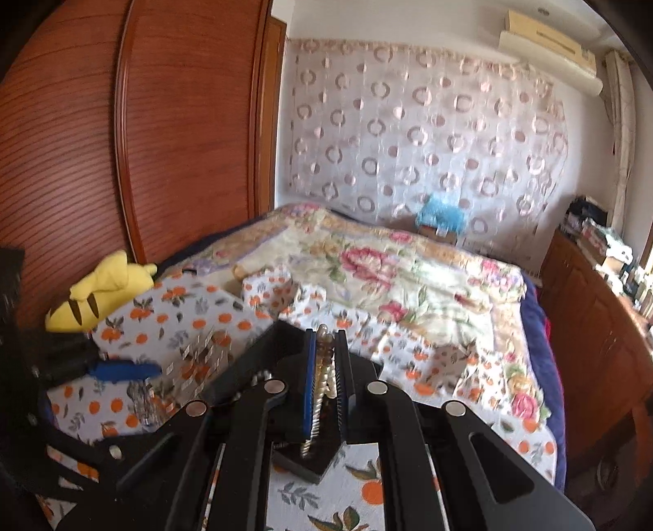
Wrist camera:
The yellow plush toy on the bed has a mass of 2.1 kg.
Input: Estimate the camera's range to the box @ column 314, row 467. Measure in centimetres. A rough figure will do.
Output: about 15 centimeters
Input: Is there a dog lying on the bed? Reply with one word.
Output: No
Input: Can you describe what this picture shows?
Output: A black gripper holds something shiny above a bed with floral and orange-print bedding, in a bedroom with a patterned curtain, a wall-mounted air conditioner and wooden furniture.
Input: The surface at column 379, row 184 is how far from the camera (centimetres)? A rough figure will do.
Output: about 192 centimeters
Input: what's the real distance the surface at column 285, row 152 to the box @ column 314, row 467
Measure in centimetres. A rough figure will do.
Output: about 232 centimeters
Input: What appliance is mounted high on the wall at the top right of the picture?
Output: An air conditioner
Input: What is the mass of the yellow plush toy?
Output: The yellow plush toy has a mass of 2.1 kg.
